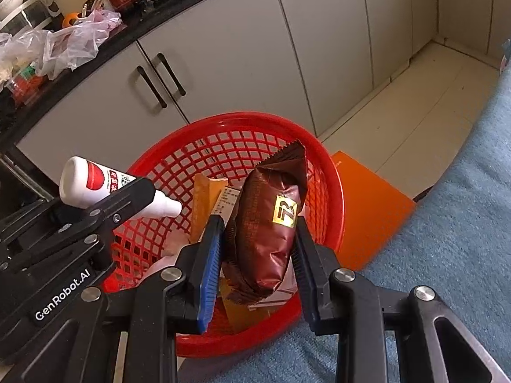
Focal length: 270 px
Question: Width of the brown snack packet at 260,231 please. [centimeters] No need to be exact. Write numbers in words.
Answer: three centimetres

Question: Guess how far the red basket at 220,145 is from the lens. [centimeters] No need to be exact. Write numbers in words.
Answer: twenty-seven centimetres

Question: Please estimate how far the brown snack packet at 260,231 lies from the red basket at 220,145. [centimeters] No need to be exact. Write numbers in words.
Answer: eighteen centimetres

